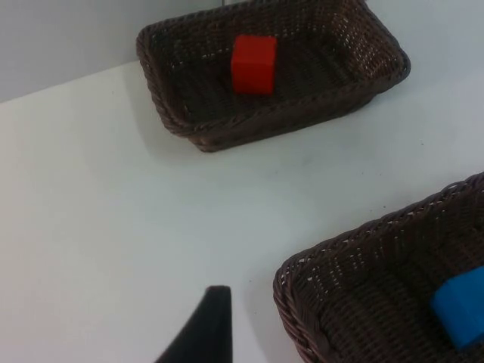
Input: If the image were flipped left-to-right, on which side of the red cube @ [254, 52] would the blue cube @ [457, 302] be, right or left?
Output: left
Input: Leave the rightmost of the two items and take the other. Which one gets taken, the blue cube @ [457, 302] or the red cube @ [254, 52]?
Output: the red cube
